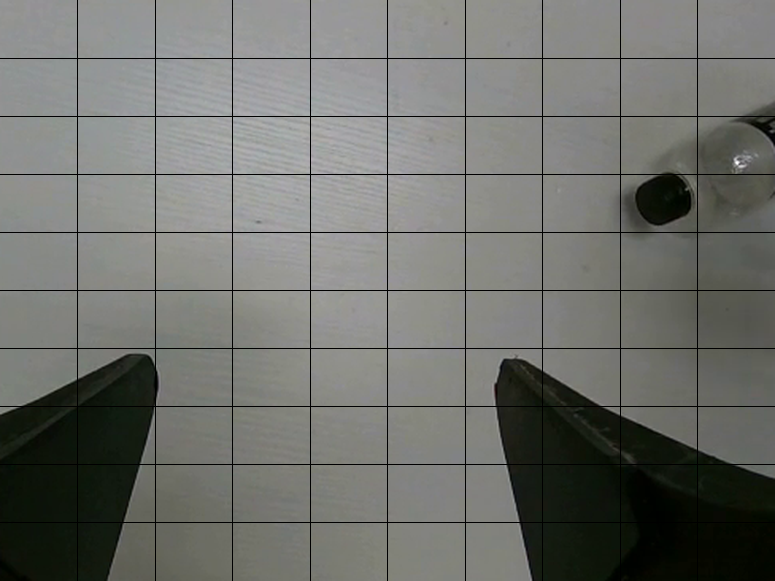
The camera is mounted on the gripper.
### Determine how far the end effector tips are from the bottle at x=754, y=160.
around 13.7 inches

